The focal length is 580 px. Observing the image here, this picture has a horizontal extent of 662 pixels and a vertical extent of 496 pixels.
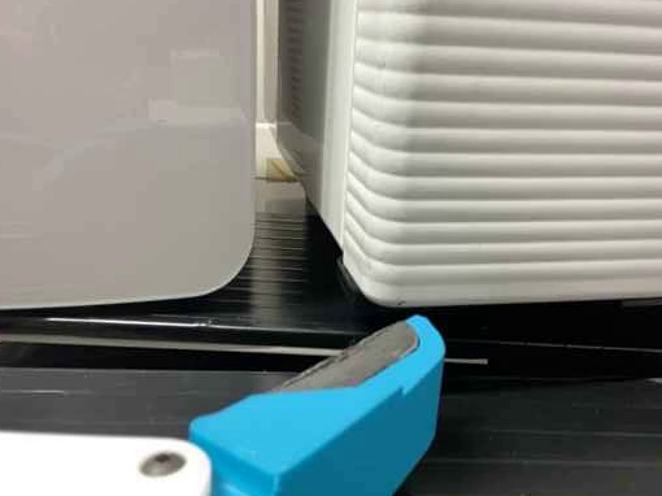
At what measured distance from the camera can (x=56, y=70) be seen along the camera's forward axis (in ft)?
0.794

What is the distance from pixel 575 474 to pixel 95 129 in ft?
0.790

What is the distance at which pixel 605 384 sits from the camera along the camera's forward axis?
11.09 inches

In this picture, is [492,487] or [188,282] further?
[188,282]

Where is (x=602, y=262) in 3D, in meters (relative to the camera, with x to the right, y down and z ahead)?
(0.120, 0.007, 0.256)

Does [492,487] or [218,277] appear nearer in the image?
[492,487]

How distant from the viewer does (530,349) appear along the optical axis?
0.963 ft

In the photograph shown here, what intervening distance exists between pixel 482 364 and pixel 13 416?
0.212m

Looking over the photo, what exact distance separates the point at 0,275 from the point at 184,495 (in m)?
0.245

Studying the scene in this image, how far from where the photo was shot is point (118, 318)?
0.293 m

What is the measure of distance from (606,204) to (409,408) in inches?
6.81

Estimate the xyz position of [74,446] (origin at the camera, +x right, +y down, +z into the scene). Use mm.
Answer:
(-34, 26, 78)

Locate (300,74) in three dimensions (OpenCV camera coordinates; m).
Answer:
(-0.019, -0.110, 0.376)

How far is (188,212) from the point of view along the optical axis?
280mm

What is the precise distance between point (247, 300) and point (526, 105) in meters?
0.177

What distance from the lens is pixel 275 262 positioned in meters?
0.370

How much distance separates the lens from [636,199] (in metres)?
0.245

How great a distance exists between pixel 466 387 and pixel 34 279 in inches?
8.25

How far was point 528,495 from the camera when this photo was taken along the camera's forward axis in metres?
0.212

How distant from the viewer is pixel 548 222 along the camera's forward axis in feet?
0.801
